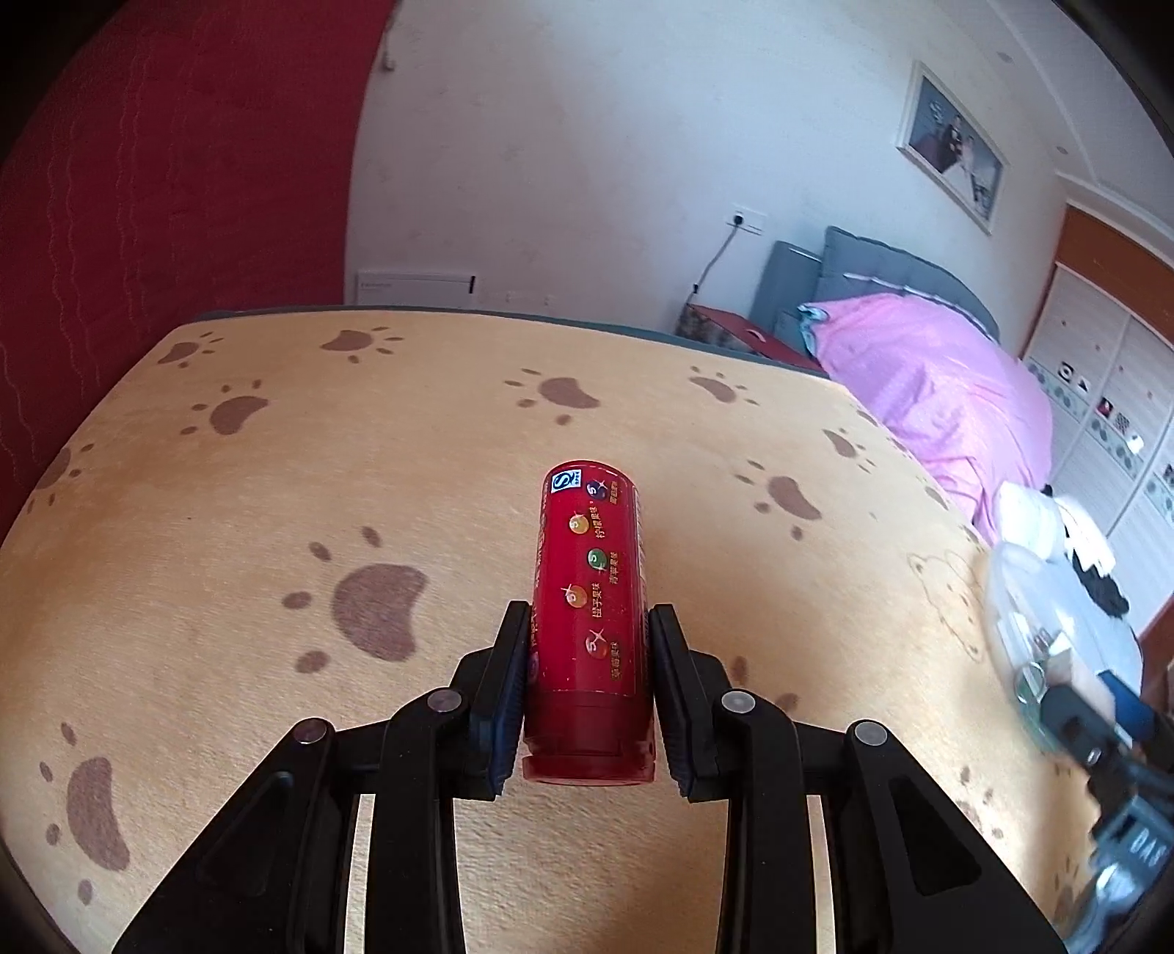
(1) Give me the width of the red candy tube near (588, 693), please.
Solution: 1.1 inches
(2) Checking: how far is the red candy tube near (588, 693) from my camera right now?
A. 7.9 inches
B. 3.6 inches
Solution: B. 3.6 inches
